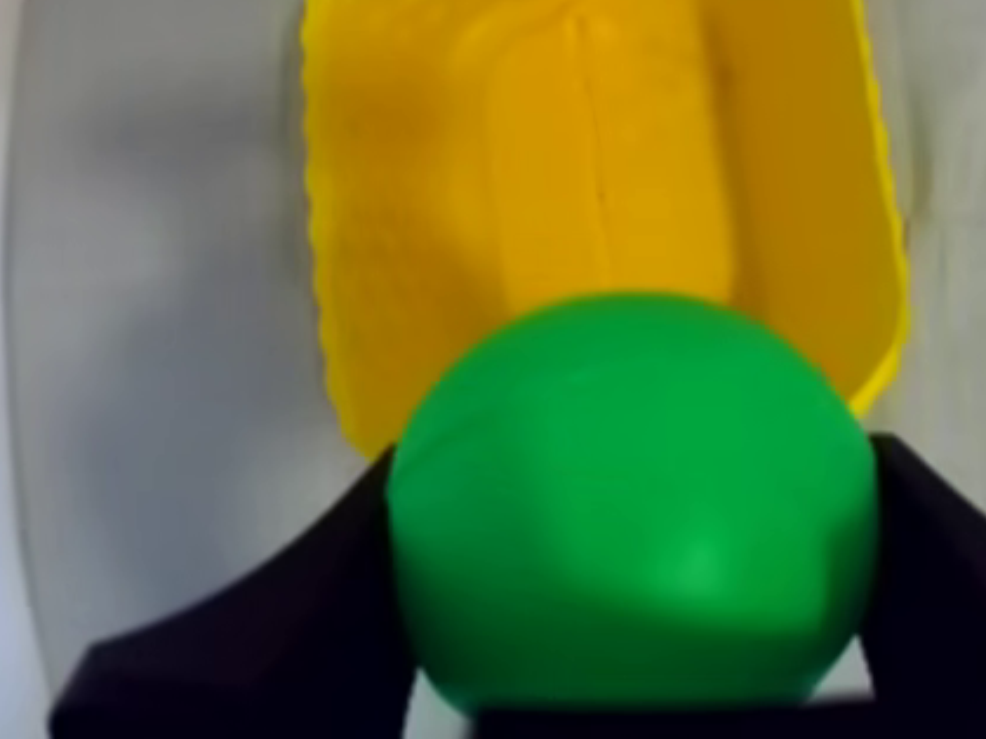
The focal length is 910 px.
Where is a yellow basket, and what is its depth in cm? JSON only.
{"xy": [591, 118], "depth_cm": 39.4}
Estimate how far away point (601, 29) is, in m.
0.39
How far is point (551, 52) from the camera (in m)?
0.39
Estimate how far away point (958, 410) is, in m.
0.39
